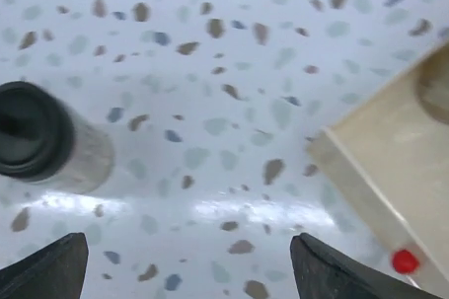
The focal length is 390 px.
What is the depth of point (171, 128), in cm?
34.5
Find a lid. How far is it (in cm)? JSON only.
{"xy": [19, 129], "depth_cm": 23.6}
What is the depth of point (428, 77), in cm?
30.8
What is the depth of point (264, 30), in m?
0.344
